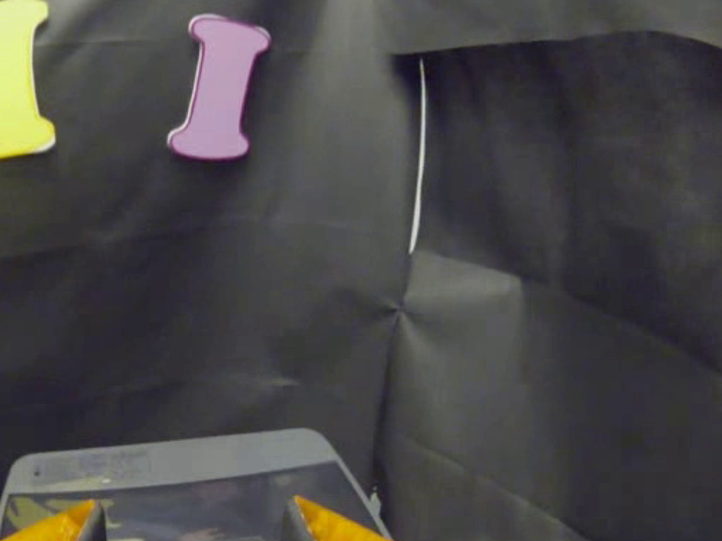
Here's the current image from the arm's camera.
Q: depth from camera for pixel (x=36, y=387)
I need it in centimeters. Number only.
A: 64.4
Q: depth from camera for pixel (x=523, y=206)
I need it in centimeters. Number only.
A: 65.7
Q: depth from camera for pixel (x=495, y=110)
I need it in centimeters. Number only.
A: 66.6
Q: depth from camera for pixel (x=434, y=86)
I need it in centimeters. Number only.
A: 73.8
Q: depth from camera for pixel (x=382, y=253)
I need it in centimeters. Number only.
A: 79.9
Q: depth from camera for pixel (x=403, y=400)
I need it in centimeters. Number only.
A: 82.3
